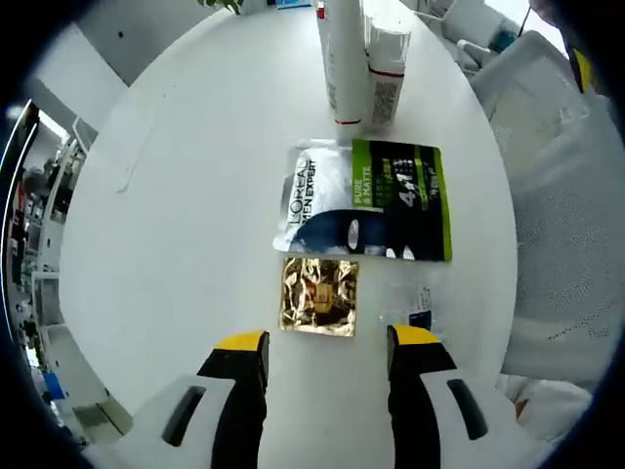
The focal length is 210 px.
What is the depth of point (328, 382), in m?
0.146
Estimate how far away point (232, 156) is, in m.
0.212
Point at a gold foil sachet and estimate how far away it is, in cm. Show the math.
Position in the image: (317, 285)
Edge pixels: (282, 294), (356, 299)
Size in pixels = √((356 - 282)² + (299 - 294)²) = 74 px
Physical size ≈ 6.2 cm
Distance = focal length × physical size / size in pixels = 210 × 6.2 / 74 = 17.6 cm
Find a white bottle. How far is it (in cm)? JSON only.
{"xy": [346, 58], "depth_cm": 9.8}
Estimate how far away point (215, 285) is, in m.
0.179
